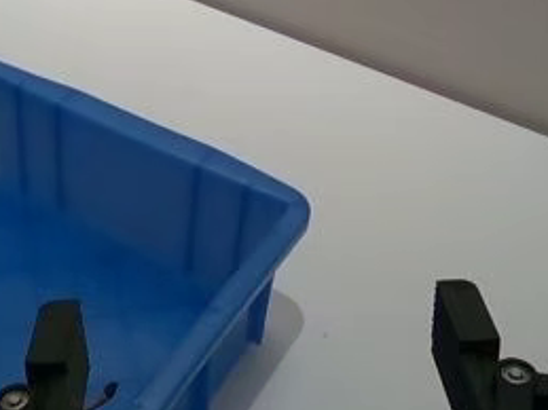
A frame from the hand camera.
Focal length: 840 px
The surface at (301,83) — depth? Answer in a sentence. From the viewpoint of this photo, the surface at (301,83) is 52.5cm away.
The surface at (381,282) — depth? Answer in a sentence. From the viewpoint of this photo, the surface at (381,282) is 41.2cm away.
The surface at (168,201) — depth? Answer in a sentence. From the viewpoint of this photo, the surface at (168,201) is 37.0cm away.
